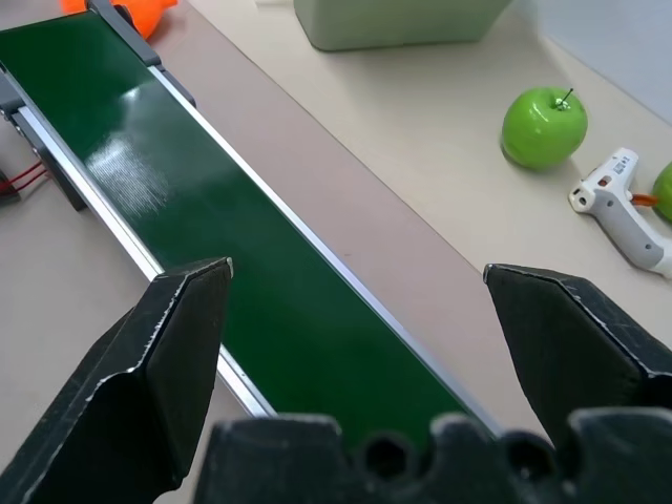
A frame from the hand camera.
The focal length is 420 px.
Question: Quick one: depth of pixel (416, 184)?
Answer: about 15.5 inches

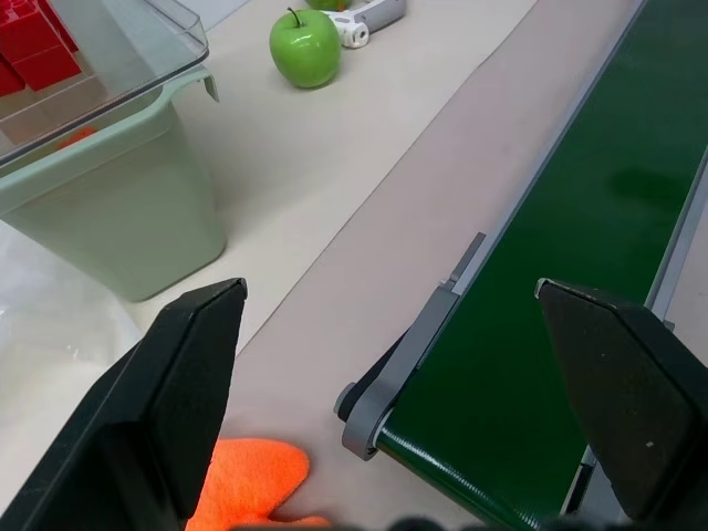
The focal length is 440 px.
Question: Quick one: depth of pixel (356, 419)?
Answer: about 8.1 inches

